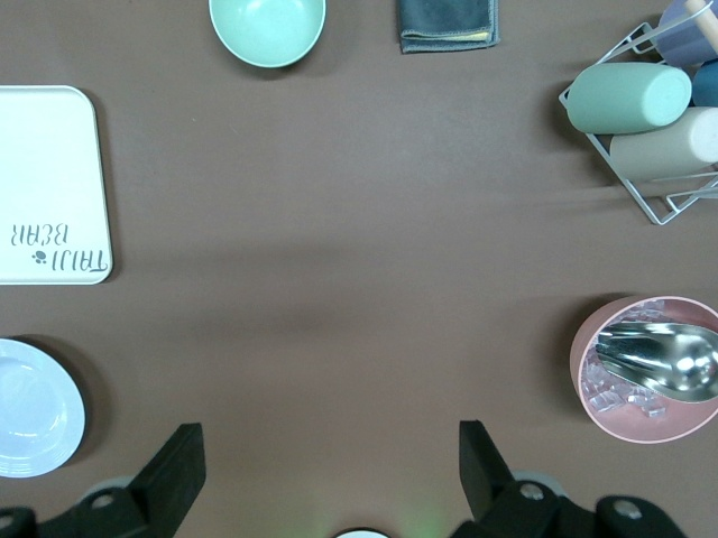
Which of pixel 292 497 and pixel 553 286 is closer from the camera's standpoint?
pixel 553 286

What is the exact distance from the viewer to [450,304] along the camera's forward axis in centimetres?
62.1

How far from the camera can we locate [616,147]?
0.516 meters

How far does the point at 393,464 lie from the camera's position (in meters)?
0.672

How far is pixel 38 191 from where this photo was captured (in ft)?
1.952

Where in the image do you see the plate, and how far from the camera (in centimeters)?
(35, 409), 64.6 centimeters

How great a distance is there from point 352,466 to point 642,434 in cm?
41.1

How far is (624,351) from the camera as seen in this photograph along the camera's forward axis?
57.8 cm

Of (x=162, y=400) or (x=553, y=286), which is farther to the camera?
(x=162, y=400)

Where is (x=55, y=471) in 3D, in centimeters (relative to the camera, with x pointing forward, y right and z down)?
(68.3, -48.7, 31.9)

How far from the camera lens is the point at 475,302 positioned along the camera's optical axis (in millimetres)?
620

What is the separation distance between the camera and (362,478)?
26.65 inches

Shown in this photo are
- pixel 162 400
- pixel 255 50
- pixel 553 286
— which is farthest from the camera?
pixel 162 400

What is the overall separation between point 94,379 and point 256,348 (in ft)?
0.837

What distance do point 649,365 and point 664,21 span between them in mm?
419

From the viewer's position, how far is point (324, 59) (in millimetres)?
560

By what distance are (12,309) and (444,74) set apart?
2.291 ft

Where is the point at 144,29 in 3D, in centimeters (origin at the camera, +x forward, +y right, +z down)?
(55.6, -28.1, -31.2)
